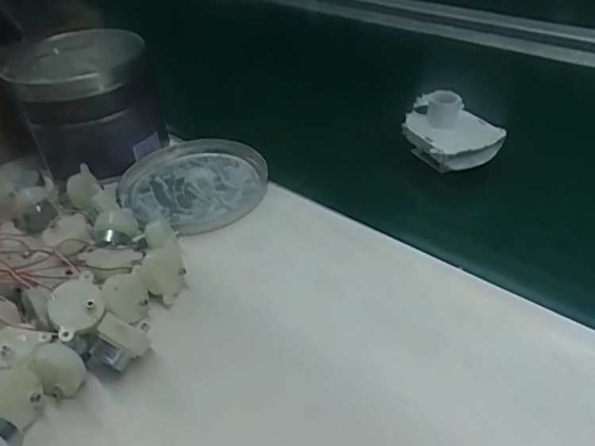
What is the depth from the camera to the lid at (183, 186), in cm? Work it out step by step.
Opposite edges: (121, 205), (266, 163)
Physical span parallel to the image plane ~ 13.5 cm
Span in pixels = sqrt((266 - 121)**2 + (205 - 163)**2) = 151 px
Focal length ~ 550 px
Distance from the camera = focal length * physical span / span in pixels = 550 * 13.5 / 151 = 49.2 cm
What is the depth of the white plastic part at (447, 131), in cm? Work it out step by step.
Opposite edges: (416, 98), (495, 156)
Physical span parallel to the image plane ~ 8.9 cm
Span in pixels = sqrt((495 - 416)**2 + (156 - 98)**2) = 98 px
Distance from the camera = focal length * physical span / span in pixels = 550 * 8.9 / 98 = 49.9 cm
